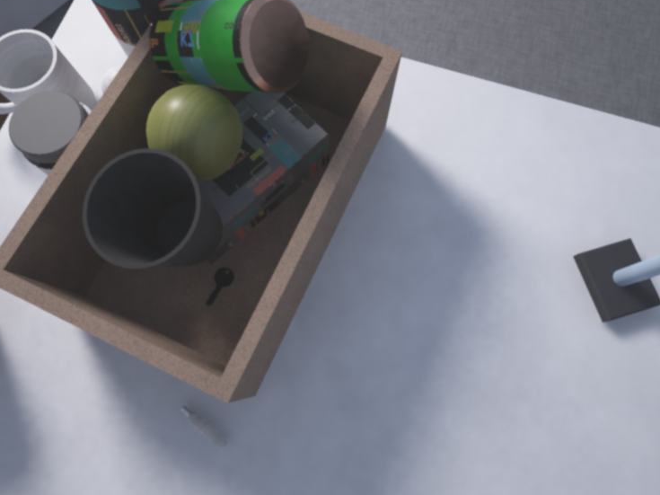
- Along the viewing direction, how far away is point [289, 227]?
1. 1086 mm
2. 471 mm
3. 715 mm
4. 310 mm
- 2
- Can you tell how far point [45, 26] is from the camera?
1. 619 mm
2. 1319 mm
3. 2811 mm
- 2
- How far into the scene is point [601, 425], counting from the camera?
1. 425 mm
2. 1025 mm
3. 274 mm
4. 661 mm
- 1
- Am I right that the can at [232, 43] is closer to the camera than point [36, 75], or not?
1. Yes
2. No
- 1
